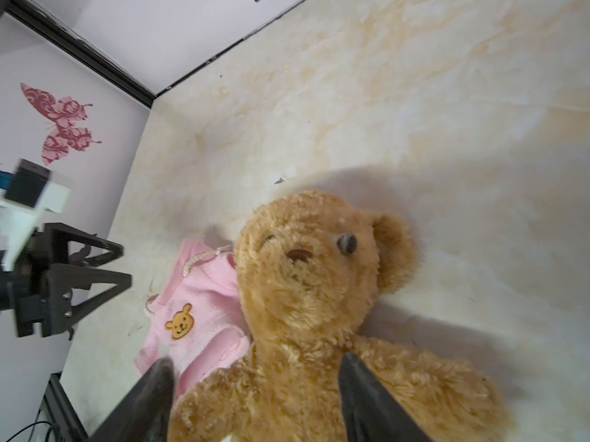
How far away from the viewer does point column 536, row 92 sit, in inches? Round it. 9in.
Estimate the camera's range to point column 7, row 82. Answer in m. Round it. 0.50m.
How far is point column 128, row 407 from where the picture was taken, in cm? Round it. 6cm.
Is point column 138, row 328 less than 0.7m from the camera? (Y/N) Y.
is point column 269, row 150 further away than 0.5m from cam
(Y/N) N.
